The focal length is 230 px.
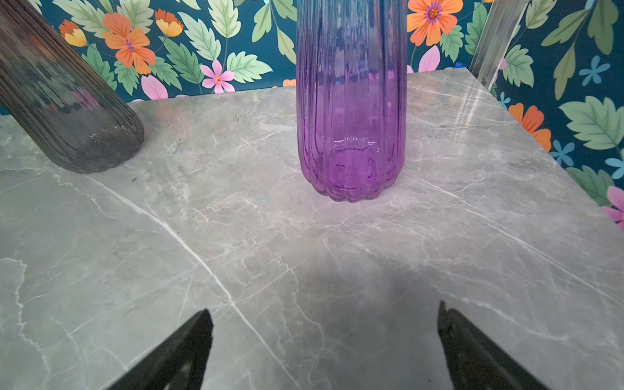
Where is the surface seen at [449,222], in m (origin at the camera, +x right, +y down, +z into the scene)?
(0.127, 0.024, 0.210)

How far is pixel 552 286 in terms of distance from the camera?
0.550ft

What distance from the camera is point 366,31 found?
0.460 ft

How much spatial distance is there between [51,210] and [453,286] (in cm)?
42.3

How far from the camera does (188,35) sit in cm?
36.6

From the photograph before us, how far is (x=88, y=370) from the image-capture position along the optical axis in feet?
0.563

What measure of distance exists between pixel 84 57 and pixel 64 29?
0.120ft

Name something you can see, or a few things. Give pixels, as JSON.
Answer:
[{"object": "purple vase", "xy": [352, 113]}]

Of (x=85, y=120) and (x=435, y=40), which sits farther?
(x=435, y=40)

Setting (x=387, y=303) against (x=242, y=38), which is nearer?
(x=387, y=303)

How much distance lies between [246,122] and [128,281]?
233 millimetres

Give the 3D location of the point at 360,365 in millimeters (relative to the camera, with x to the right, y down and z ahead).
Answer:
(32, 105, 153)

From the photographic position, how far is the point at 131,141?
31.5cm

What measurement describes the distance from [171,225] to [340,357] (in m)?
0.200

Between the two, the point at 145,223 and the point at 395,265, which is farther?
the point at 145,223

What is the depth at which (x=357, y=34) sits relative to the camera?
0.143 m

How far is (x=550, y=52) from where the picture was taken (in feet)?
0.961

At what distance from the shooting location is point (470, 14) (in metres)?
0.344
